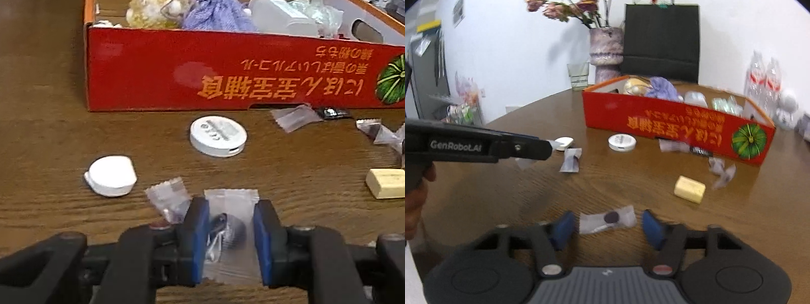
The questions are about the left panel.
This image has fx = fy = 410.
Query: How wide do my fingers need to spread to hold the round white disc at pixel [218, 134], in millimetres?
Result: 42 millimetres
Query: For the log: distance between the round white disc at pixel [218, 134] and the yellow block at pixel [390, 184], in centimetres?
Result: 12.9 centimetres
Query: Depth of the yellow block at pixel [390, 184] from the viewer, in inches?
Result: 10.8 inches
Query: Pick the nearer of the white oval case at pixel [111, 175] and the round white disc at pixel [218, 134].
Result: The white oval case
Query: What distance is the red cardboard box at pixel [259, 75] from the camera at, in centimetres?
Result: 33.3 centimetres
